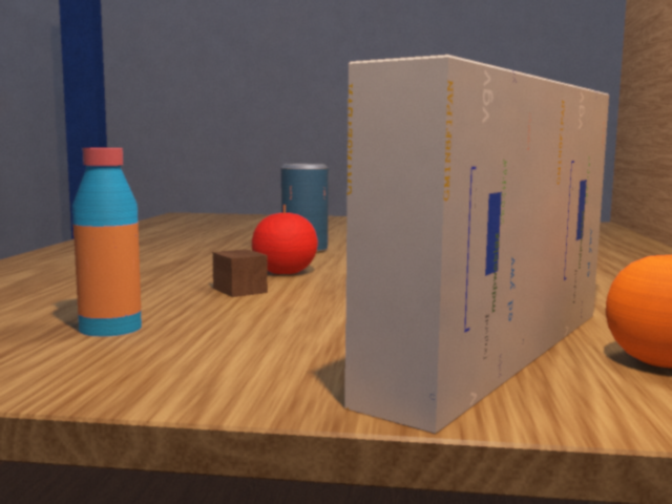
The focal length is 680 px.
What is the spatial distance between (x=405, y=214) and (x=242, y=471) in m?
0.167

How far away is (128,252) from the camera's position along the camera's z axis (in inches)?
21.33

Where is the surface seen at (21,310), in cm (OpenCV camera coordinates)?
(-28.7, 5.3, 62.2)

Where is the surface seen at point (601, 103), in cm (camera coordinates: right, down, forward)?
(22.1, -12.4, 56.9)

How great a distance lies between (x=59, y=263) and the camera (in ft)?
2.824

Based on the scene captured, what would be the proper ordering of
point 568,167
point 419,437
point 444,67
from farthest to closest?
point 568,167, point 419,437, point 444,67

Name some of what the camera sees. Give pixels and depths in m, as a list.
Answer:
- bottle (106,248): 0.530 m
- box (463,230): 0.369 m
- can (308,196): 0.928 m
- block (239,272): 0.681 m

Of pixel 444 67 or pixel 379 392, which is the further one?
pixel 379 392

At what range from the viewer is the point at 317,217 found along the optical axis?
0.938 metres

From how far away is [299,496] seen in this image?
1685 millimetres

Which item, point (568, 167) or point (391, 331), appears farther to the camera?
point (568, 167)

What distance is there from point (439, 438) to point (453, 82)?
184 mm

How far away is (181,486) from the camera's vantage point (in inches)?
67.95

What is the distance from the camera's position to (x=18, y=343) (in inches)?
20.47

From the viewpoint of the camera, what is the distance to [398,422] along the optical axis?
378mm

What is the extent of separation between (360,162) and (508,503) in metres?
1.504

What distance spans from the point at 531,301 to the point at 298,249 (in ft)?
1.134

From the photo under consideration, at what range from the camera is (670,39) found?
1.071 meters
